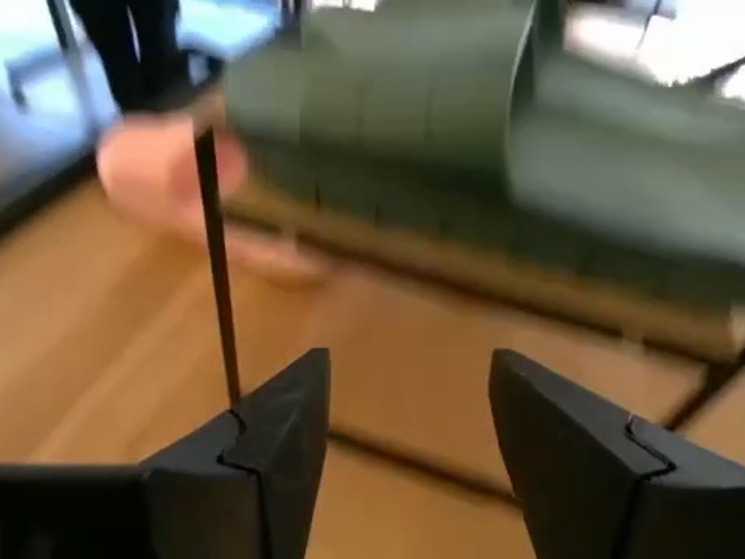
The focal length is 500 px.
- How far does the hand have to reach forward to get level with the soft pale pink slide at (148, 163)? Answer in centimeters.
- 31.2 centimeters
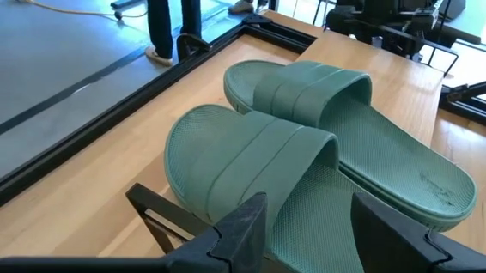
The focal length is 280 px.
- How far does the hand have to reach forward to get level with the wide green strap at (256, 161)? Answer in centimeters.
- 7.6 centimeters
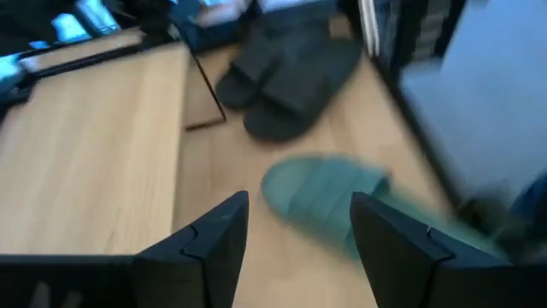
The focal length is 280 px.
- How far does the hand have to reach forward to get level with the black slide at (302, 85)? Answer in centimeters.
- 29.8 centimeters
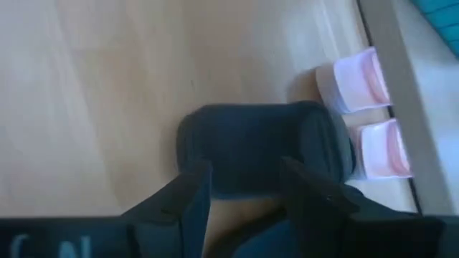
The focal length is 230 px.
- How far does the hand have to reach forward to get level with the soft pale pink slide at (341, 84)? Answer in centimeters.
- 20.9 centimeters
